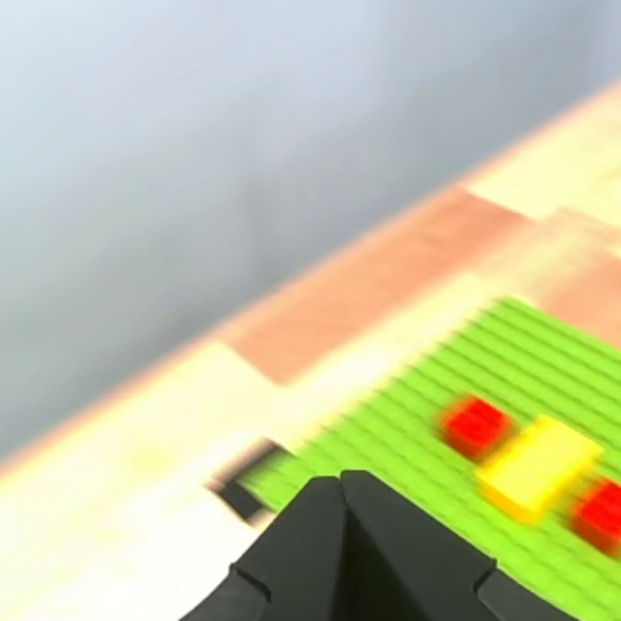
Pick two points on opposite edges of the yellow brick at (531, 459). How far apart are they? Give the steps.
True size ≈ 4.0 cm
Edges: (513, 441), (562, 491)
Apparent size = sqrt((562 - 513)^2 + (491 - 441)^2) = 70 px
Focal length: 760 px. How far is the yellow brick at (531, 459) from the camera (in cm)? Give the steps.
Depth = focal length * true size / apparent size = 760 * 4.0 / 70 = 43.4 cm
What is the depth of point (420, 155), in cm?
145.9
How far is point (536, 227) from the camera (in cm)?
64.8
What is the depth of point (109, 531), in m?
0.485
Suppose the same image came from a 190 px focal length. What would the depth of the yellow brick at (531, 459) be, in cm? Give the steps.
Depth = focal length * true size / apparent size = 190 * 4.0 / 70 = 10.9 cm
